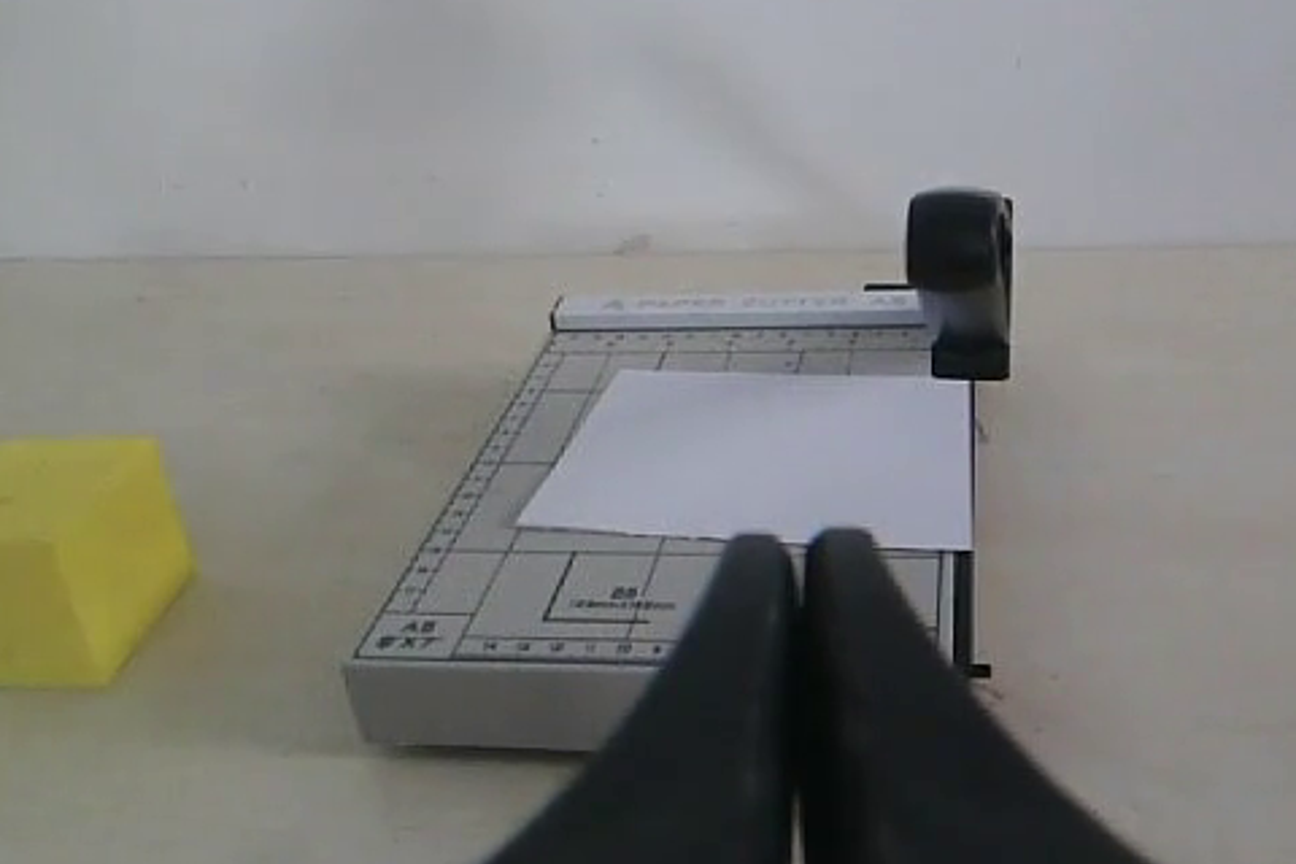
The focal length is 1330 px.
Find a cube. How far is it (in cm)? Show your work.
Position in the image: (52, 554)
Edge pixels: (70, 438), (70, 687)
Span in the image = 687 - 438 = 249 px
Real span: about 8.4 cm
Distance from the camera = focal length * real span / span in the image = 1330 * 8.4 / 249 = 44.9 cm
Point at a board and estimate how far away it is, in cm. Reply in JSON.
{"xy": [487, 611], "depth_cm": 40.1}
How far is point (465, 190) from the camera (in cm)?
72.7
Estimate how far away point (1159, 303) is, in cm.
62.5
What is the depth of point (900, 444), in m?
0.465
